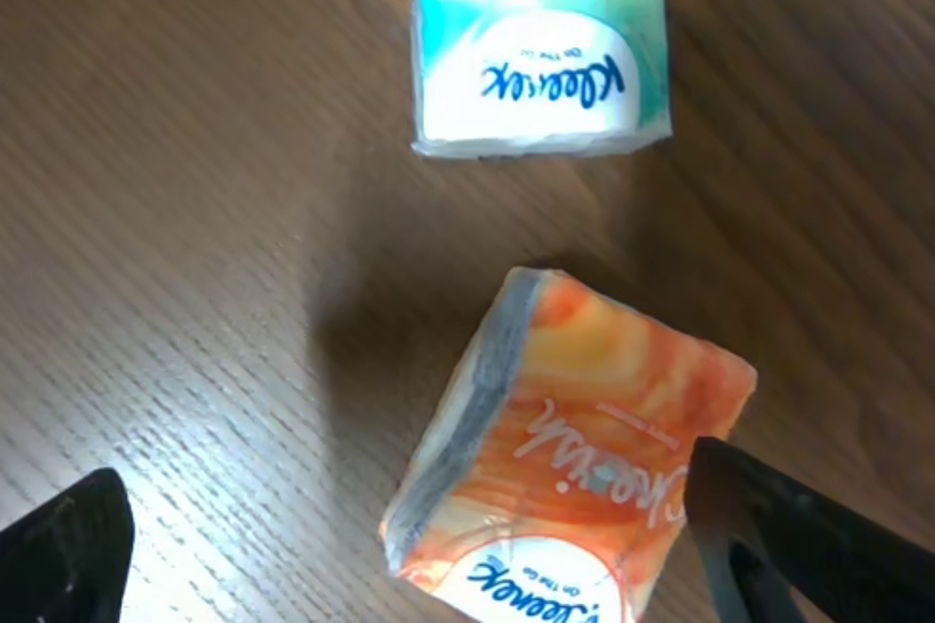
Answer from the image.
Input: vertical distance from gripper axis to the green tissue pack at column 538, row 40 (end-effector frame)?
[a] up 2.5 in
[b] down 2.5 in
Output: a
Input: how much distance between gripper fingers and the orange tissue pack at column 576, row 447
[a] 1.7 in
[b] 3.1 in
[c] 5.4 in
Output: a
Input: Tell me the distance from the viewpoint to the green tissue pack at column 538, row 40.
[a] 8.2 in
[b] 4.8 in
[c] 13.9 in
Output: b
